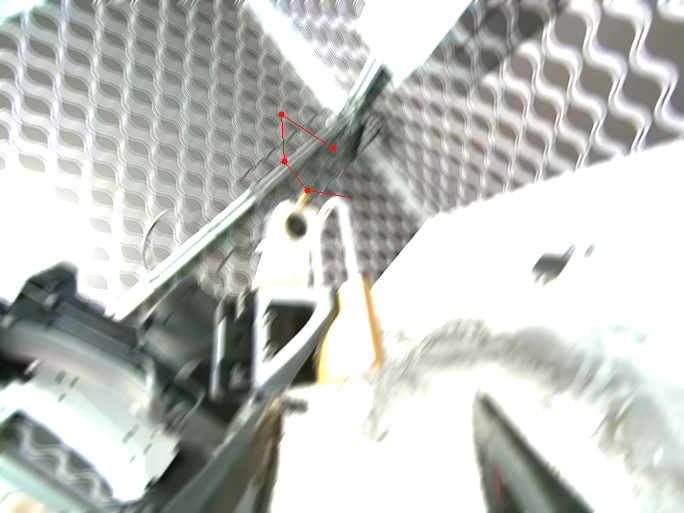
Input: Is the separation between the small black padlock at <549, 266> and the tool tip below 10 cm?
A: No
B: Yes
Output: A
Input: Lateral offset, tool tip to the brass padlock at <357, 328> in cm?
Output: 0.8 cm left
